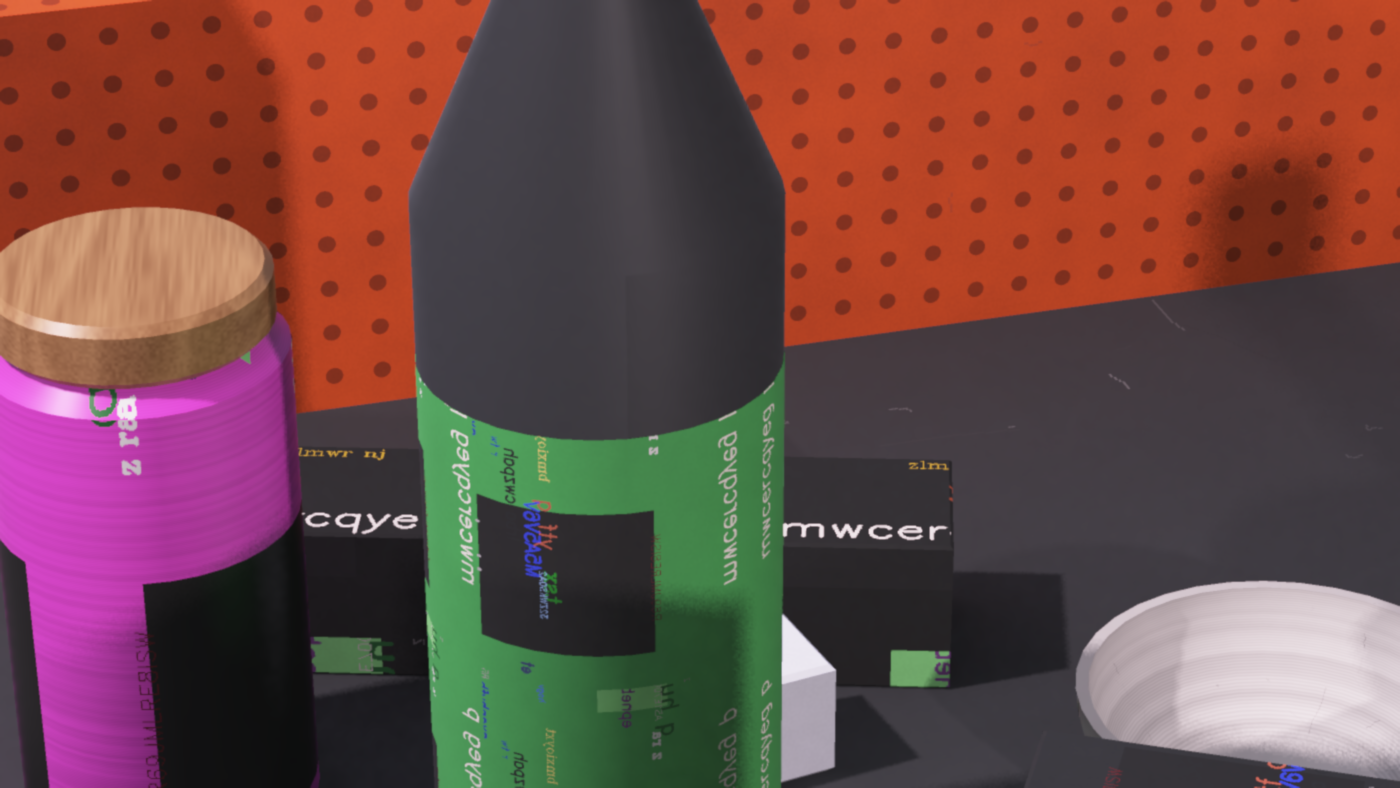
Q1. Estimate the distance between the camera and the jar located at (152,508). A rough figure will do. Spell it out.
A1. Seventy-eight centimetres.

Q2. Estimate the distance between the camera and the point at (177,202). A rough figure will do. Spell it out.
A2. Ninety-nine centimetres.

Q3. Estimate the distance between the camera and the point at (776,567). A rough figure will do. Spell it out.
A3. Seventy-six centimetres.

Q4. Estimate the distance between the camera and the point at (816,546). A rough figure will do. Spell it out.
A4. Eighty-nine centimetres.

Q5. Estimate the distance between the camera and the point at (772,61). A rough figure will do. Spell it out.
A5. One hundred three centimetres.

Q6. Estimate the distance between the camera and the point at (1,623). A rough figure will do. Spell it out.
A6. Ninety-three centimetres.

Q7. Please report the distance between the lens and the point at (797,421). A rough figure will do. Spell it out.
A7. One hundred three centimetres.

